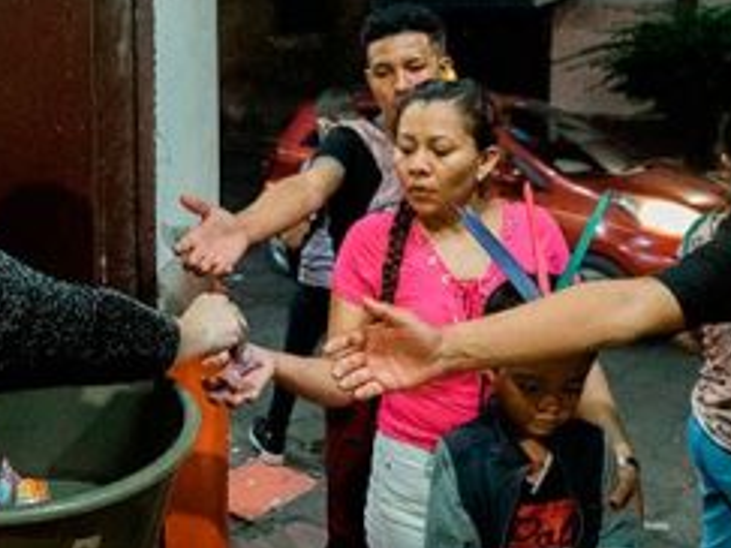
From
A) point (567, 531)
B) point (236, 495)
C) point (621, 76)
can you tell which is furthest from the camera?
point (621, 76)

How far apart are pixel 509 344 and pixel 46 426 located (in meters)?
1.09

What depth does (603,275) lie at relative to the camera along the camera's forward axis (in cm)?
653

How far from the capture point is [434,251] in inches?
112

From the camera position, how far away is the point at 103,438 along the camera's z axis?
228 cm

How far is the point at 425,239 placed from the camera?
2.88 m

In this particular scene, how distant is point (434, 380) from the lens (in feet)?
7.46

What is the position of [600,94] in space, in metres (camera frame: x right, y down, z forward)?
(3.91, -3.06, 16.45)

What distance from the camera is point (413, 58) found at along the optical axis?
11.4 feet

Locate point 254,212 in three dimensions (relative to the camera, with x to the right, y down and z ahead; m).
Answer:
(-0.36, -0.20, 3.03)

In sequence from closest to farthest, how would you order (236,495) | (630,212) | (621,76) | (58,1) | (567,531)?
(58,1) < (567,531) < (236,495) < (630,212) < (621,76)

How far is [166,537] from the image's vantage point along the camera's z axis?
2662 millimetres

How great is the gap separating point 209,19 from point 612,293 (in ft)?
4.49

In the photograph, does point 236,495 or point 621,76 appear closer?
point 236,495

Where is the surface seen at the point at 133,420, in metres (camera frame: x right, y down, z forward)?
(-0.55, 0.34, 2.24)

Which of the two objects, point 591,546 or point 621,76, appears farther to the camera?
point 621,76

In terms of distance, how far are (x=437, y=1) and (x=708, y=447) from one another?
622 inches

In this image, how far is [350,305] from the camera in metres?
2.79

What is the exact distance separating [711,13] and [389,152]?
12577mm

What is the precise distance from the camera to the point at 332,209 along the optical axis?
360 centimetres

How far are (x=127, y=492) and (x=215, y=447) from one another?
1.08m

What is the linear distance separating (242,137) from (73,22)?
19.6 m

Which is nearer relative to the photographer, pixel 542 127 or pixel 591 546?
pixel 591 546
